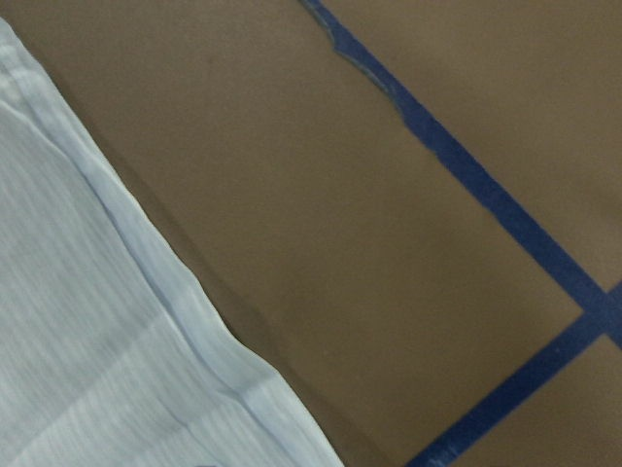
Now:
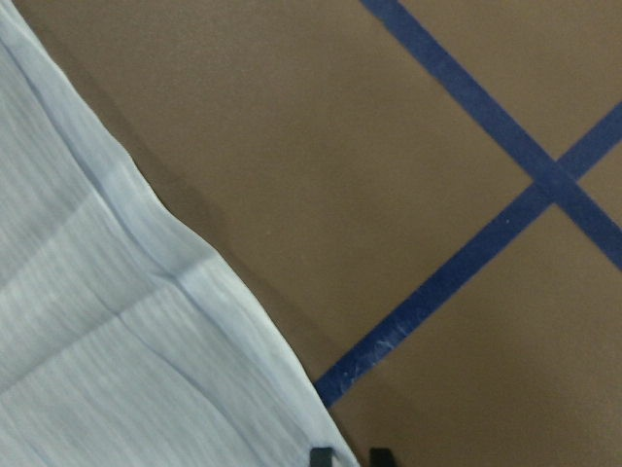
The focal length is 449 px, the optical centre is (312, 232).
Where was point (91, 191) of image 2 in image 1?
[162, 311]
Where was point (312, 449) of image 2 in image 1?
out of view
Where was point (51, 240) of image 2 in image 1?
[125, 354]
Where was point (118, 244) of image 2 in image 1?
[186, 362]
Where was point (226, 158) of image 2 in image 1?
[286, 281]
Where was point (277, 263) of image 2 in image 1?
[334, 383]
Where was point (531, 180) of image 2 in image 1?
[581, 311]
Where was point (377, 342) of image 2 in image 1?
[429, 461]
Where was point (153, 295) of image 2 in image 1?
[218, 410]
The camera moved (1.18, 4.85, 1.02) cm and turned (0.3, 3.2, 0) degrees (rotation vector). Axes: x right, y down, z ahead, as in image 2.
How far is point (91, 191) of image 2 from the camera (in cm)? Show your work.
Same point in image 1: (162, 311)
Lens distortion: small
Without the rotation = (162, 311) rotated by (-0.3, -3.2, 0) degrees = (133, 315)
Shift in y = 315 - 191 = 124 px
Pixels from centre = 315 - 232 = 83 px
Depth = (focal length · move down - pixels from centre · move ahead) / shift = (449 · 4.85 - 83 · 1.02) / 124 = (2177.65 - 84.66) / 124 = 2092.99 / 124 = 16.9 cm
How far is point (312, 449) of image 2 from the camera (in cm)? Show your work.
Same point in image 1: out of view, so can't triangulate
Depth by eye ≈ 15.9 cm
